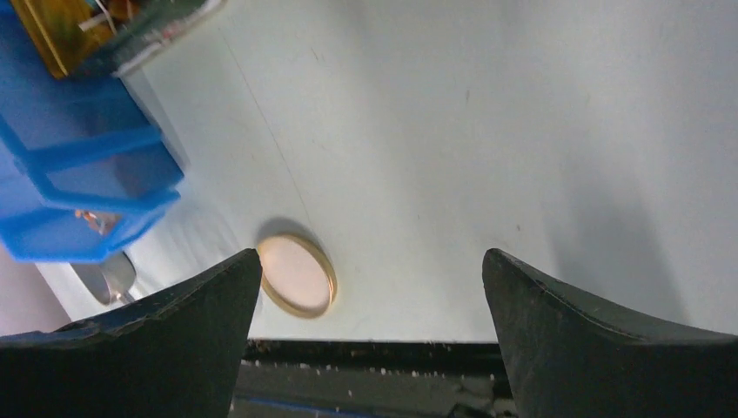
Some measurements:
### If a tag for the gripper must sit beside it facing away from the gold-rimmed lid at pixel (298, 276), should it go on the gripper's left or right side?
right

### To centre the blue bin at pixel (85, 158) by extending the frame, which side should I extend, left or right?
left

